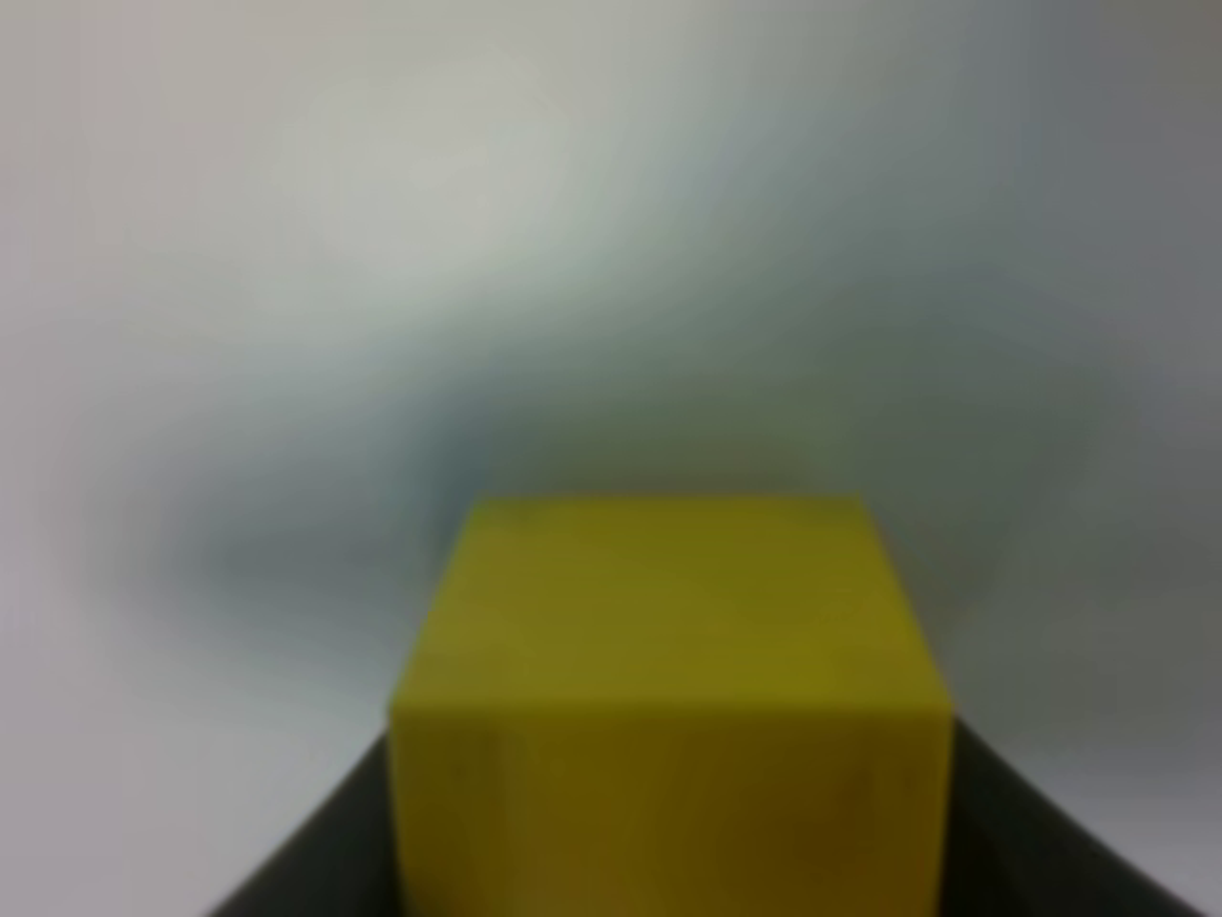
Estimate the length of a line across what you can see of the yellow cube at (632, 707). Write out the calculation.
Physical size ≈ 4.3 cm
Edge pixels: (392, 707), (949, 707)
Apparent size = 949 - 392 = 557 px
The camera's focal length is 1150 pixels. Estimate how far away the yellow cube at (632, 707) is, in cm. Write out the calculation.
Depth = focal length · physical size / apparent size = 1150 · 4.3 / 557 = 8.9 cm
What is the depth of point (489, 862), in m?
0.093
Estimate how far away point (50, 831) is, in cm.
14.5
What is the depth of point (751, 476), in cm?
11.9
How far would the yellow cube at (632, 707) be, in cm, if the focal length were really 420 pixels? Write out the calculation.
Depth = focal length · physical size / apparent size = 420 · 4.3 / 557 = 3.2 cm
